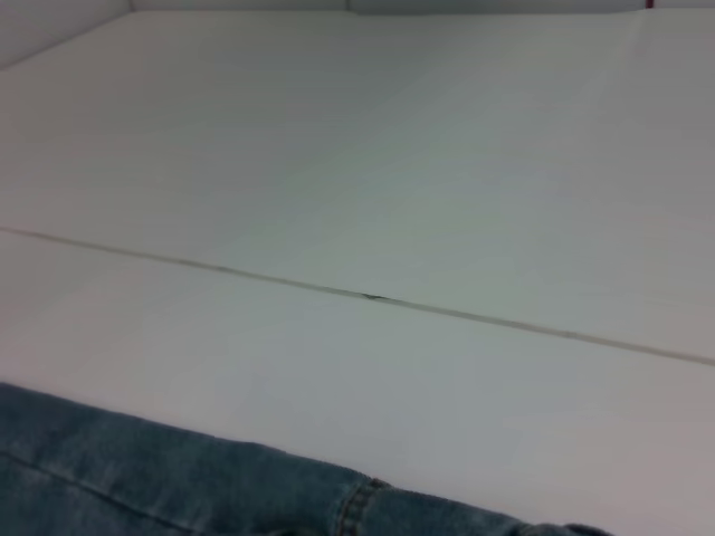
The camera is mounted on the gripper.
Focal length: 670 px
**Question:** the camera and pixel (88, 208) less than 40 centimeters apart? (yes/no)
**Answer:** no

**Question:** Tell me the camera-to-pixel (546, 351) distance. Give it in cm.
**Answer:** The camera is 35.4 centimeters from pixel (546, 351).

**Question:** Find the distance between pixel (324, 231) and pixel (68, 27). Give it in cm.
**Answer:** About 69.8 centimeters.

